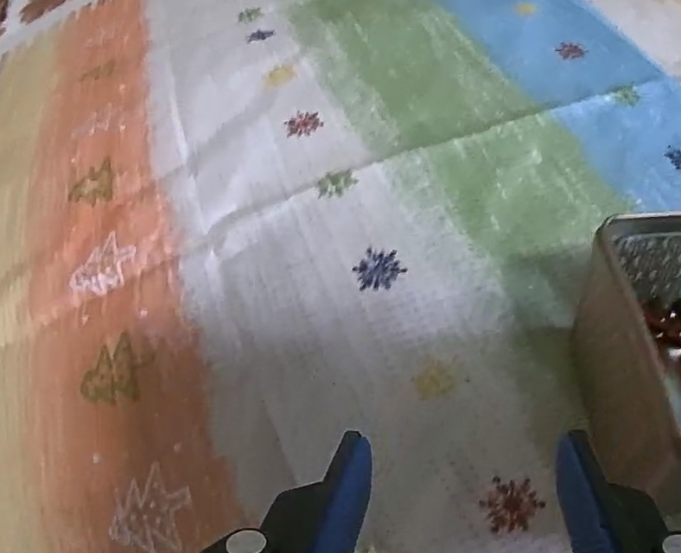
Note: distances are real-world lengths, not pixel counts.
The segment joining point (565, 484) and point (228, 280) has a length of 18.6 cm.
The segment joining point (631, 111) and point (79, 85) has a length of 41.6 cm.
The segment joining point (328, 324) and point (463, 211) has a length of 8.8 cm.
Of point (328, 324) and point (208, 537), the lower depth value goes to point (208, 537).
From the viewpoint of this photo, point (463, 211) is 25.5 cm away.
The camera is separated from point (79, 85) by 38.7 cm.
